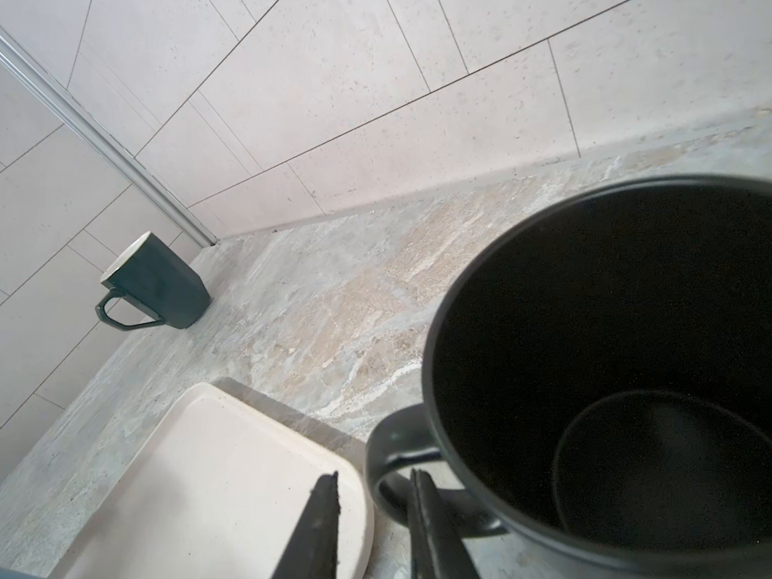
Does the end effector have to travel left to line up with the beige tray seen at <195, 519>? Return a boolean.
true
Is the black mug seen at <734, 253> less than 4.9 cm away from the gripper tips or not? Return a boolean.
false
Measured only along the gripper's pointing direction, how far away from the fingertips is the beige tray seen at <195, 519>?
9.7 cm
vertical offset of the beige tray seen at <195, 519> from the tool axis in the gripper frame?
down 16.0 cm
